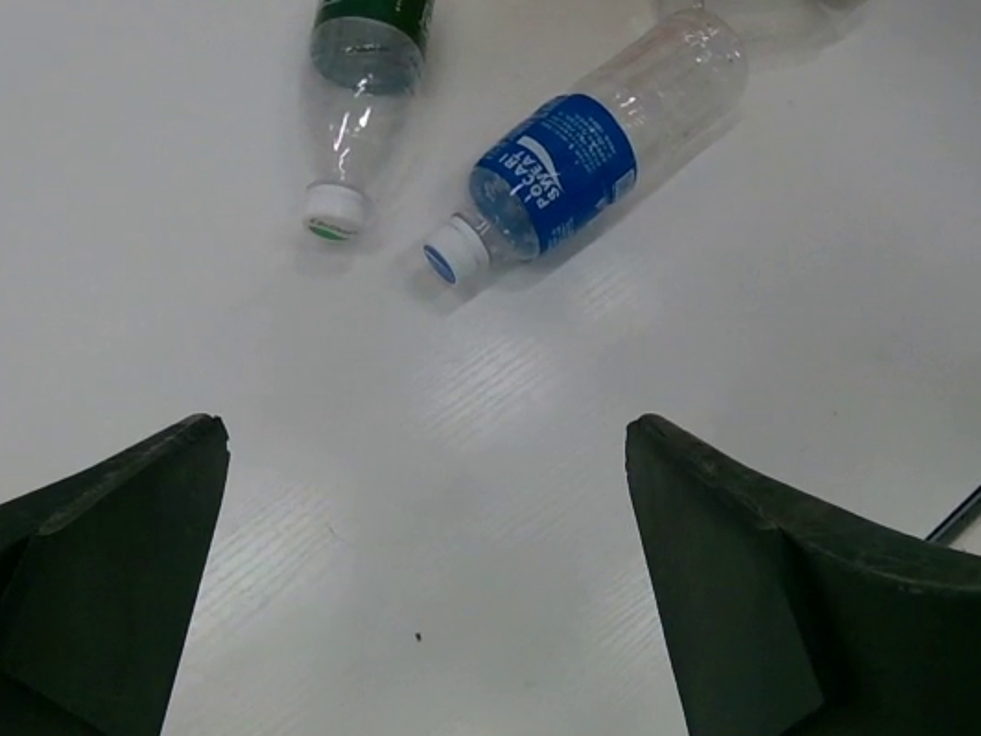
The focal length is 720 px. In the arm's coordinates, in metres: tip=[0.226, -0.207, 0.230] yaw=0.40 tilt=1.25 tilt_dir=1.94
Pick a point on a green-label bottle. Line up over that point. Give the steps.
Green-label bottle: at (369, 41)
Going straight down, the gripper lands at: (405, 533)
Gap right in the image ≈ -0.025 m
Gap up in the image ≈ 0.240 m
Image right, in the arm's axes = (cos(yaw), sin(yaw)) = (cos(0.40), sin(0.40)) = (0.921, 0.389)
Image up, in the arm's axes = (-sin(yaw), cos(yaw)) = (-0.389, 0.921)
Move = gap right × image right + gap up × image up = -0.025 × (0.921, 0.389) + 0.240 × (-0.389, 0.921) = (-0.116, 0.211) m
Goal = tip + move = (0.226, -0.207) + (-0.116, 0.211) = (0.110, 0.004) m
Distance to move = √((-0.116)² + 0.211²) = 0.241 m
Lined up already (within 0.02 m)? 0.241 ≥ 0.02, so no
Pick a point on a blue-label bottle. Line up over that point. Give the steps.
Blue-label bottle: at (570, 166)
Going straight down, the gripper lands at: (405, 533)
Gap right in the image ≈ 0.076 m
Gap up in the image ≈ 0.169 m
Image right, in the arm's axes = (cos(yaw), sin(yaw)) = (cos(0.40), sin(0.40)) = (0.921, 0.389)
Image up, in the arm's axes = (-sin(yaw), cos(yaw)) = (-0.389, 0.921)
Move = gap right × image right + gap up × image up = 0.076 × (0.921, 0.389) + 0.169 × (-0.389, 0.921) = (0.004, 0.185) m
Goal = tip + move = (0.226, -0.207) + (0.004, 0.185) = (0.230, -0.022) m
Distance to move = √(0.004² + 0.185²) = 0.185 m
Lined up already (within 0.02 m)? 0.185 ≥ 0.02, so no
